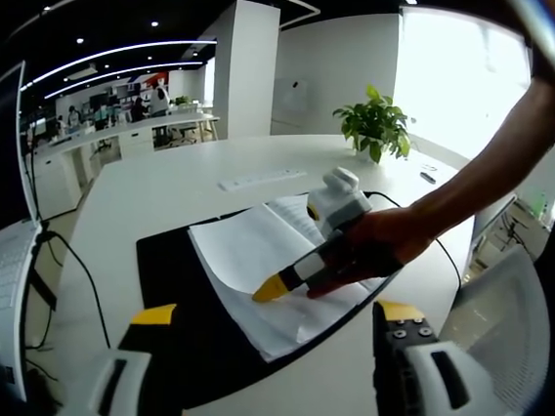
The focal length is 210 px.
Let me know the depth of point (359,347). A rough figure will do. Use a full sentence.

The distance between the camera and point (359,347) comes out to 20 cm.

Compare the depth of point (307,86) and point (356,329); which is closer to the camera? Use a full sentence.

Between point (307,86) and point (356,329), the lens is nearest to point (356,329).

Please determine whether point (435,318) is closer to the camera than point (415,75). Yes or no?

Yes.

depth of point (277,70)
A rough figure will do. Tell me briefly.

The range from the camera to point (277,70) is 335 cm.

